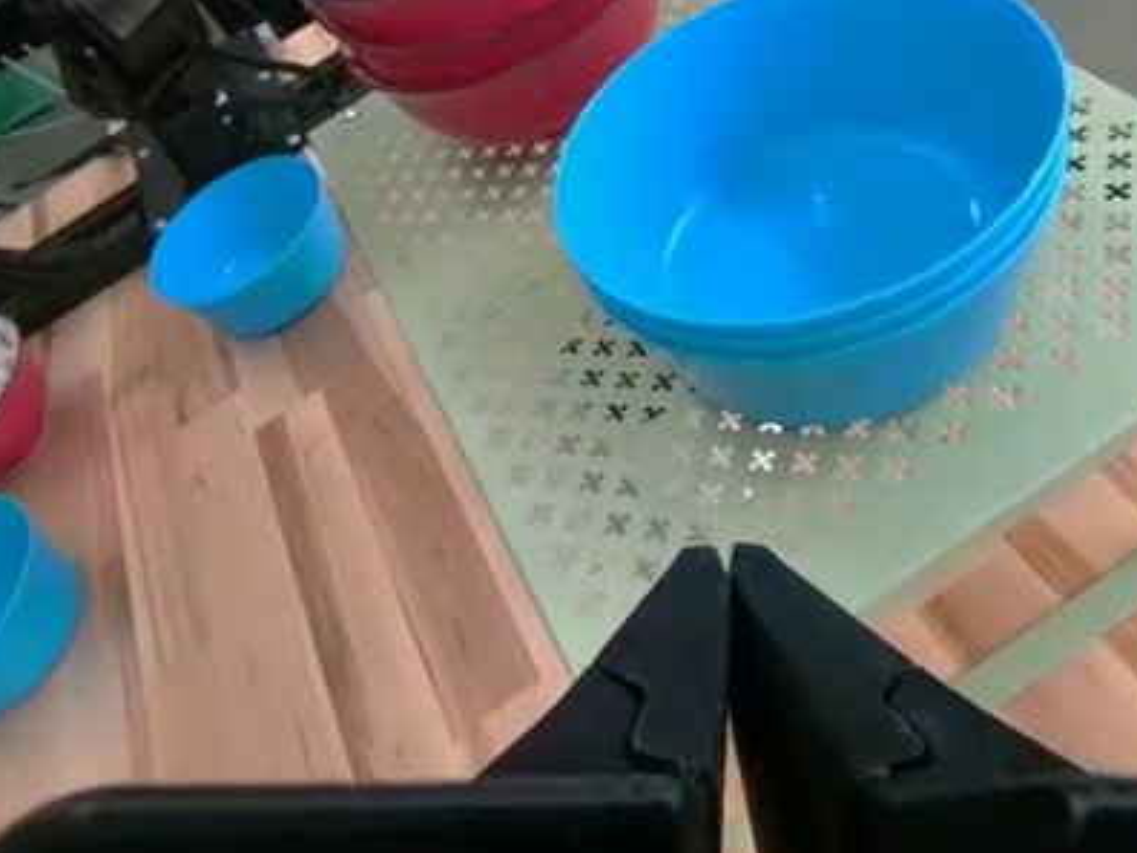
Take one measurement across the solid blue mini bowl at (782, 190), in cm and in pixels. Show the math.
Physical size ≈ 11.7 cm
Opposite edges: (564, 245), (1061, 58)
Size in the image = √((1061 - 564)² + (245 - 58)²) = 531 px
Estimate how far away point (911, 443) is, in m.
0.226
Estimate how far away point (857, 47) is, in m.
0.245
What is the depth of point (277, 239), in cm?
59.5
